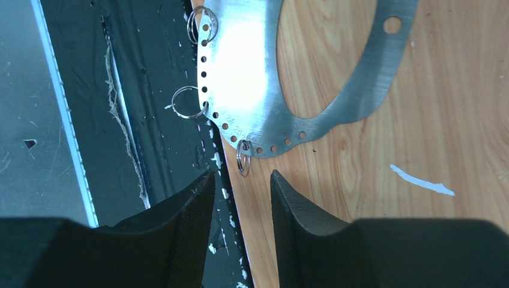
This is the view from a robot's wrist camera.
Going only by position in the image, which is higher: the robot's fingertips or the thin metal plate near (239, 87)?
the thin metal plate near (239, 87)
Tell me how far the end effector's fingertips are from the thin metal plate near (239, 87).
2.2 in
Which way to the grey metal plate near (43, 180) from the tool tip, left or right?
left
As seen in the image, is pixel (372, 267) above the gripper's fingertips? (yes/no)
no
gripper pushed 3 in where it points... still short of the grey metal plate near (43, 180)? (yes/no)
no
